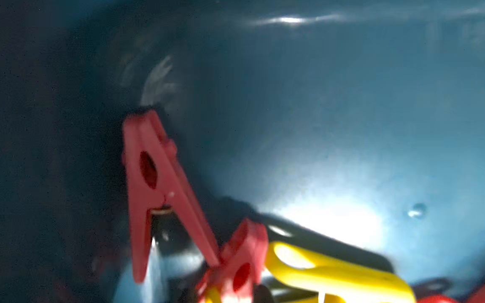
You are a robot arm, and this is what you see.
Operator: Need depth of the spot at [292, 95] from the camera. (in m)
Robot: 0.093 metres
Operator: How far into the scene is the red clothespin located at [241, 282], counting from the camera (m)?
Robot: 0.100 metres
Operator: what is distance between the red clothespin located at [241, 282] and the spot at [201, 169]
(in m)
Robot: 0.039 metres
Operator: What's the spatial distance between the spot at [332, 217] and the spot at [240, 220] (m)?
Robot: 0.034 metres
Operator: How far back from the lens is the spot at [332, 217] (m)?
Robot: 0.109 metres
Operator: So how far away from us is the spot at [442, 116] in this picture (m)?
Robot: 0.100 metres
